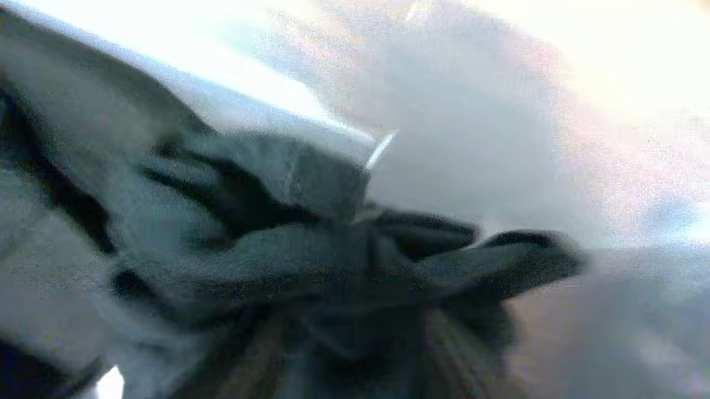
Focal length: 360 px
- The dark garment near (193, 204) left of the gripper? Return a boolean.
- true
